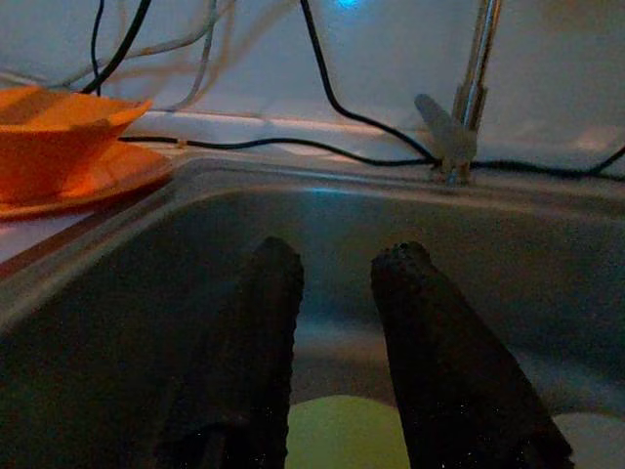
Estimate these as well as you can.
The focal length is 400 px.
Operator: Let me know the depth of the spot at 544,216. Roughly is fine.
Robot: 0.34 m.
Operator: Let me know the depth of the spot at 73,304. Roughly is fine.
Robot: 0.20 m.
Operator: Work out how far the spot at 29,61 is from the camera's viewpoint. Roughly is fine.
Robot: 0.45 m.
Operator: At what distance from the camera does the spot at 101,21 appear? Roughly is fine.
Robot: 0.41 m.
